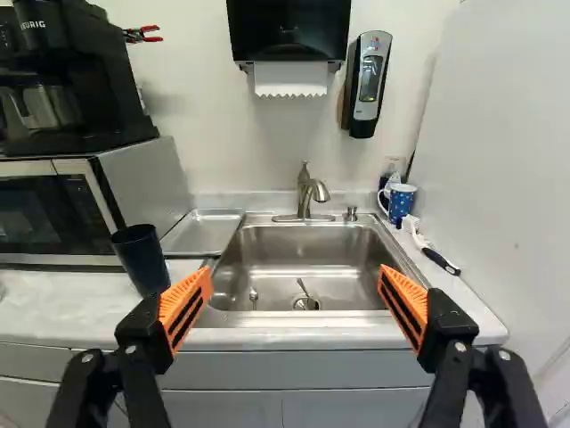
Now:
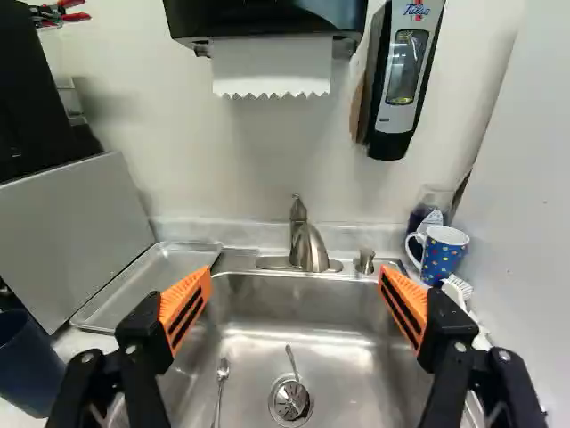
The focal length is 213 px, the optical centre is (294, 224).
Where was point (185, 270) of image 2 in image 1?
[220, 225]
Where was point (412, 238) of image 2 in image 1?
[381, 193]
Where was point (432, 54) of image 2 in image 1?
[385, 71]
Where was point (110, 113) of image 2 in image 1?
[164, 108]
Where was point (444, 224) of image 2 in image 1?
[402, 182]
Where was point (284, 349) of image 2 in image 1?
[296, 280]
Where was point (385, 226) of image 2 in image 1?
[363, 191]
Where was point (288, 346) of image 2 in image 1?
[299, 278]
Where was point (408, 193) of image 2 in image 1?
[377, 164]
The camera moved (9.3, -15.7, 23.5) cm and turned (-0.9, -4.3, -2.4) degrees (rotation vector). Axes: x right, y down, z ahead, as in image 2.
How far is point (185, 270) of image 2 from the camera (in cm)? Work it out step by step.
In image 1: (220, 225)
Lens distortion: small
Corrected for the turn = (220, 225) rotated by (0.9, 4.3, 2.4) degrees = (238, 219)
Parallax in x = 238 - 185 = 53 px
Pixels from centre = 238 - 294 = -56 px
Depth = (focal length * move right - pixels from centre * move ahead) / parallax = (213 * 9.3 - (-56) * 23.5) / 53 = (1980.9 - (-1316)) / 53 = 3296.9 / 53 = 62.2 cm
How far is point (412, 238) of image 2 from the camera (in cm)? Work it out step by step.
In image 1: (381, 193)
Lens distortion: small
Corrected for the turn = (381, 193) rotated by (0.9, 4.3, 2.4) degrees = (402, 193)
Parallax in y = 193 - 238 = -45 px
Pixels from centre = 193 - 224 = -31 px
Depth = (focal length * move down - pixels from centre * move ahead) / parallax = (213 * (-15.7) - (-31) * 23.5) / (-45) = (-3344.1 - (-728.5)) / (-45) = -2615.6 / (-45) = 58.1 cm
